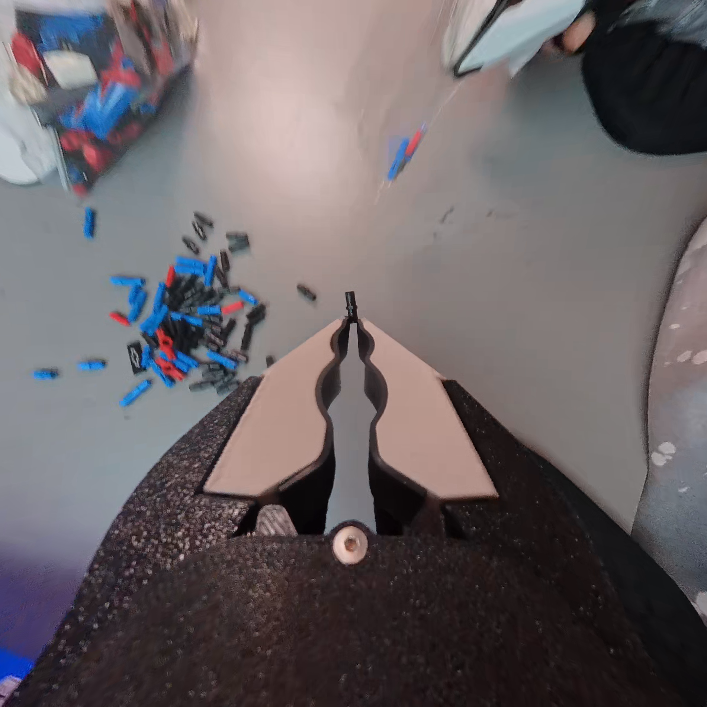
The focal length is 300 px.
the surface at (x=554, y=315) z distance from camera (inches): 8.7
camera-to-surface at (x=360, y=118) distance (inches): 10.0
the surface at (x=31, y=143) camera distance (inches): 7.8
